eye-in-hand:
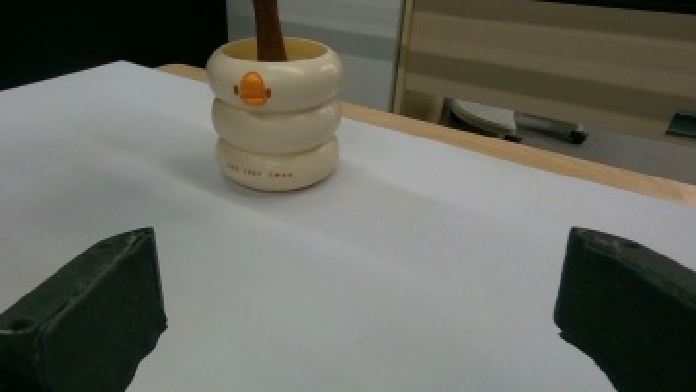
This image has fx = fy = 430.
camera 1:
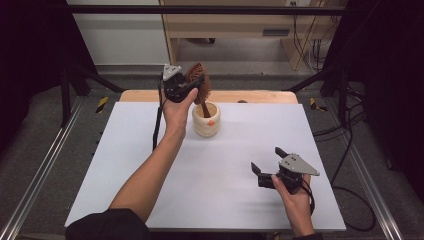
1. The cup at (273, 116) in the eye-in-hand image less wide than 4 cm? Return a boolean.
False
